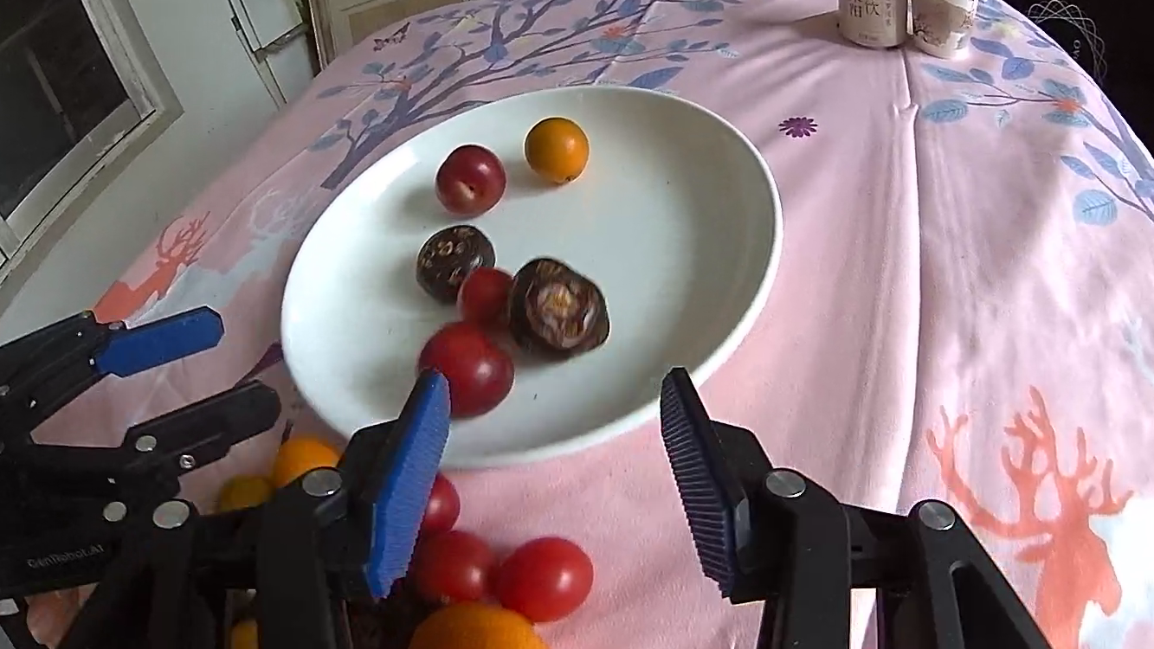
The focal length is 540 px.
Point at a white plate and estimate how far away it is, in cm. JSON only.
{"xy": [671, 217], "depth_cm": 27.5}
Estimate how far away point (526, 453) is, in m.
0.167
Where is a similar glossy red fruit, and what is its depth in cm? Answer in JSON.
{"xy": [468, 183], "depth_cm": 29.3}
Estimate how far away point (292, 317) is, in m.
0.249
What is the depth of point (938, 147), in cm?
26.6
